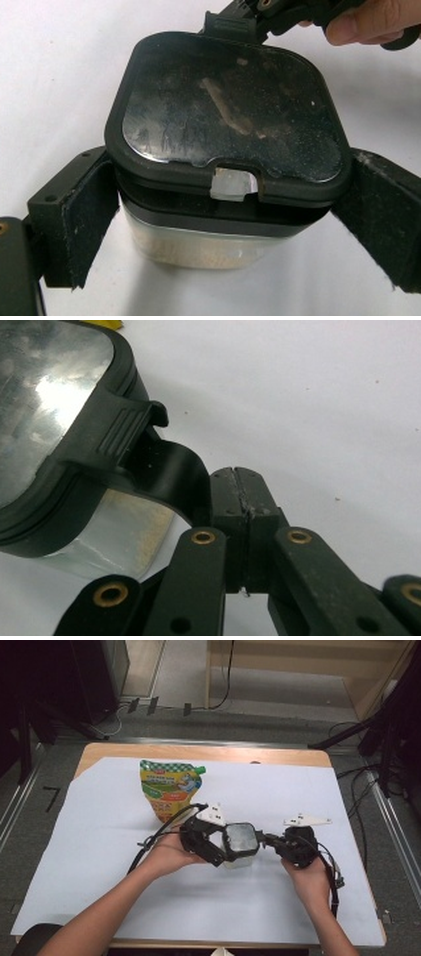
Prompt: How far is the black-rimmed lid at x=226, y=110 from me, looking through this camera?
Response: roughly 3.4 inches

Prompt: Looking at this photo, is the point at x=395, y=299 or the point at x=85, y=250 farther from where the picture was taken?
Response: the point at x=395, y=299

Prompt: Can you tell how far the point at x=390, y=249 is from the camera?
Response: roughly 3.1 inches

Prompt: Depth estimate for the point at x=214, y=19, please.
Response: roughly 5.0 inches

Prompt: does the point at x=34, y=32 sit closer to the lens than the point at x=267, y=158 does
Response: no

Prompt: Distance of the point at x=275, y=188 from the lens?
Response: roughly 3.0 inches

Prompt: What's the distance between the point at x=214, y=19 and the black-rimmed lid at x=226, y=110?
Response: roughly 2.5 inches

